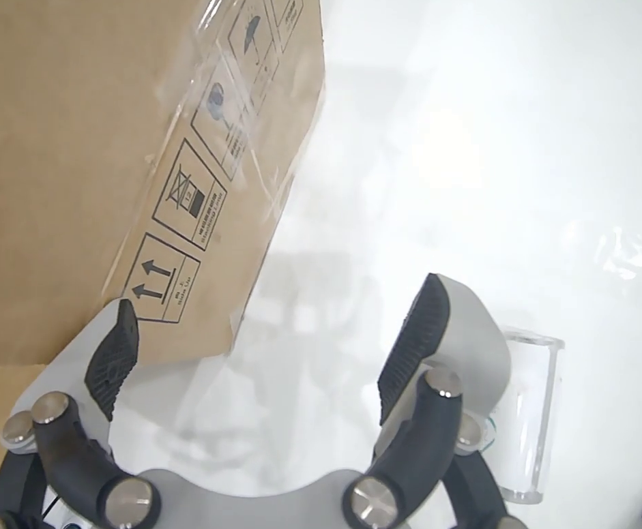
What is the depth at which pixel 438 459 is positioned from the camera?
6.9cm

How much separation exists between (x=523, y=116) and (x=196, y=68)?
10.12 inches

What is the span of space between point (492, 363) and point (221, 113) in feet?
0.459

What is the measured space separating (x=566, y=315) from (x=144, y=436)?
328 millimetres

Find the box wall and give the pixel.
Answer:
(46, 110)

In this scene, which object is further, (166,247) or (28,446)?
(166,247)

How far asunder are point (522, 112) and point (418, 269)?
0.494ft

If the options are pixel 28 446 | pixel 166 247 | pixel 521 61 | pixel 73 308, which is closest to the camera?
pixel 28 446

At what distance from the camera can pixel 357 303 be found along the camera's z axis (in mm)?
258

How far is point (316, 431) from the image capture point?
24.3cm

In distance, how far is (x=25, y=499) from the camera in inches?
2.45

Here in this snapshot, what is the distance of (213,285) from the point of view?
0.194m

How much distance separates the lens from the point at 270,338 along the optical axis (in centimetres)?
25.8

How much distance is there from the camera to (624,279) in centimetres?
24.6

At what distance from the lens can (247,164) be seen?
18.7 cm

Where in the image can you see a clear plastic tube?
(528, 410)

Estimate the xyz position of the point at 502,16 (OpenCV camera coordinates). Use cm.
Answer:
(15.4, -20.8, 28.8)

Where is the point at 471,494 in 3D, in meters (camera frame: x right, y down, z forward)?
(0.034, 0.053, 0.079)

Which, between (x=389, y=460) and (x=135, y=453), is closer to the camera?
(x=389, y=460)
